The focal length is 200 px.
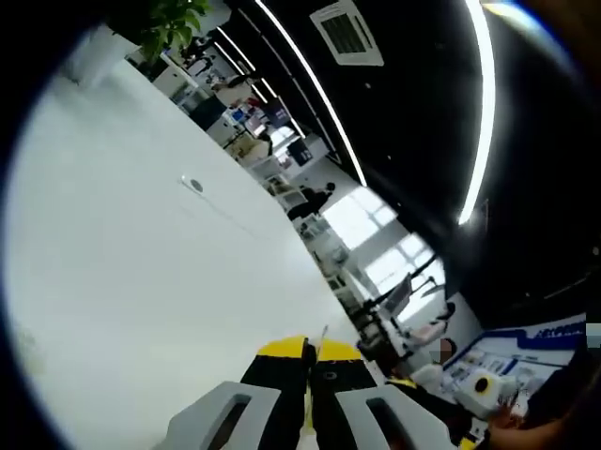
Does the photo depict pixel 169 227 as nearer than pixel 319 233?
Yes

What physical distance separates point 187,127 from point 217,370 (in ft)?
2.483

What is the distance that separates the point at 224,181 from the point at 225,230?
26.4cm

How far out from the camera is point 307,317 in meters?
0.457

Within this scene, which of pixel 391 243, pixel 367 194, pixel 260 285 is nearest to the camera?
pixel 260 285

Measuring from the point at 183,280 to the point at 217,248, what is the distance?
0.120 m

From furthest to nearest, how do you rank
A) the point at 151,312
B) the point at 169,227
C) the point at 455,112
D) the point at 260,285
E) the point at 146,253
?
1. the point at 455,112
2. the point at 260,285
3. the point at 169,227
4. the point at 146,253
5. the point at 151,312

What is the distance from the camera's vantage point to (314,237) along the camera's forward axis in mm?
4633

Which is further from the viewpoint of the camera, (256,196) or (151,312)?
(256,196)

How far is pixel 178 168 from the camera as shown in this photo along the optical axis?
343mm

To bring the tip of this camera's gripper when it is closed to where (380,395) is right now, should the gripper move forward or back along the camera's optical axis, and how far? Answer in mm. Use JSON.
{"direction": "back", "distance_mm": 75}

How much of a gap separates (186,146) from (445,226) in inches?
161.52

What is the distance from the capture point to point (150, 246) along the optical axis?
0.180 m

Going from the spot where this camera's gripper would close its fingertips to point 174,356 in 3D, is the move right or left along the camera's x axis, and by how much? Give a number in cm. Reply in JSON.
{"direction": "left", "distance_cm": 12.1}

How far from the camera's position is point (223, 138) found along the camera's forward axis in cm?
242.9

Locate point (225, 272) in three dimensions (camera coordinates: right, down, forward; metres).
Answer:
(-0.136, 0.047, 0.297)

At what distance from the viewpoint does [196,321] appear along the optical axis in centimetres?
18.2

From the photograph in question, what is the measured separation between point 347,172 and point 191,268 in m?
6.023

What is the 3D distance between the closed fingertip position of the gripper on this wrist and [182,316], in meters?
0.142

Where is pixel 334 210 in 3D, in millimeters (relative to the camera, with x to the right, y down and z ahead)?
(654, -880, 5335)

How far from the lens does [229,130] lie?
7.877 feet

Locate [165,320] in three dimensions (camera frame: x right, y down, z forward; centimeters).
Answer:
(-14.1, 7.5, 14.5)

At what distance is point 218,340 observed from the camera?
0.190 m

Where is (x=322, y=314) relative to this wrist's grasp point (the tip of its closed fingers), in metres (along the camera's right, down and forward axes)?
(0.037, 0.160, 0.433)

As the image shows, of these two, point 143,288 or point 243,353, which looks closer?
point 143,288

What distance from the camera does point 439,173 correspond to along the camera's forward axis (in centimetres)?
252.9

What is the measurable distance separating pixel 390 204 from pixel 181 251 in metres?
5.217
